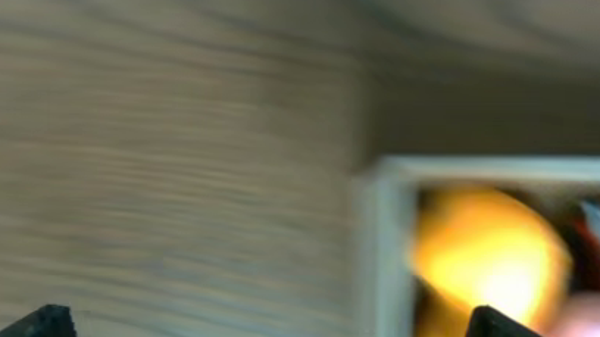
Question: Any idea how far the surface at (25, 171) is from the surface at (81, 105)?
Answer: Roughly 0.054 meters.

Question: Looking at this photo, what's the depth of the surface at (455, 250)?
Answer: Roughly 0.276 meters.

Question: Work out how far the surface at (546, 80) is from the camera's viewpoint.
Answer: Roughly 0.300 meters.

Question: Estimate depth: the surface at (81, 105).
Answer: Roughly 0.290 meters.

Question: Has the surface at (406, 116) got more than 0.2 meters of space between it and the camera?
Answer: Yep.

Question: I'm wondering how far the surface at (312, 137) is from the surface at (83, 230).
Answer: Roughly 0.151 meters.

